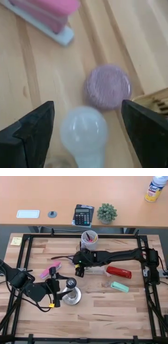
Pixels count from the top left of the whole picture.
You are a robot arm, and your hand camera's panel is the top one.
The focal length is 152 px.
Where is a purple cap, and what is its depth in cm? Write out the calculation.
Location: (107, 87)
Endpoints: (102, 65), (110, 110)
Size in the image = √((110 - 102)² + (110 - 65)²) = 46 px
Real size ≈ 5.9 cm
Distance = focal length × real size / size in the image = 152 × 5.9 / 46 = 19.5 cm
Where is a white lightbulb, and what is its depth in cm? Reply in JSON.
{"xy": [84, 131], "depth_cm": 16.4}
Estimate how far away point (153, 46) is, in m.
0.27
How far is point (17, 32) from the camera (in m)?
0.24
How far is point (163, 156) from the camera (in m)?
0.07
